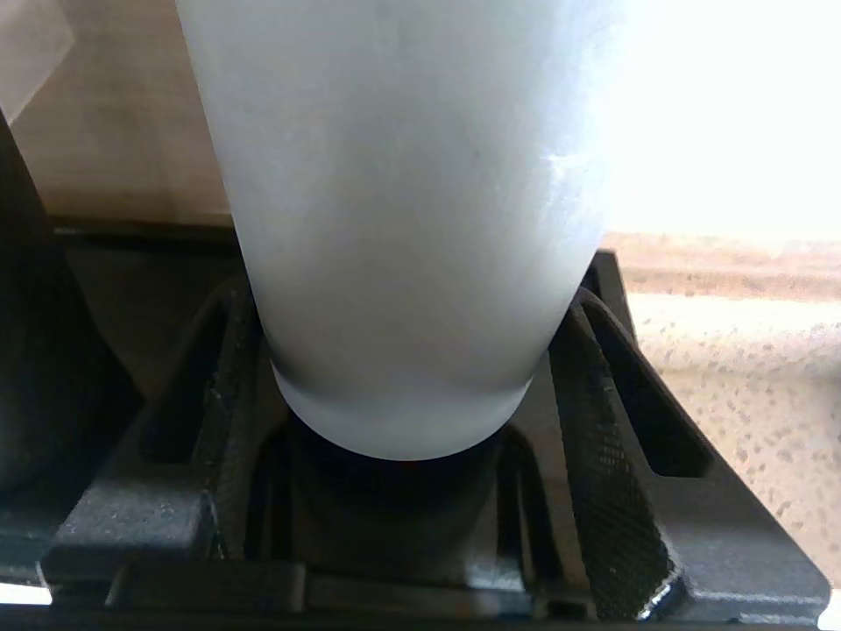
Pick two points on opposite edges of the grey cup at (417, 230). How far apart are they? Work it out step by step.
True size: about 4.0 cm
Edge pixels: (236, 230), (603, 230)
Size in the image = 603 - 236 = 367 px
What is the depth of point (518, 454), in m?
0.137
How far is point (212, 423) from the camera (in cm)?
6.4
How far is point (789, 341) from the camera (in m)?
0.210
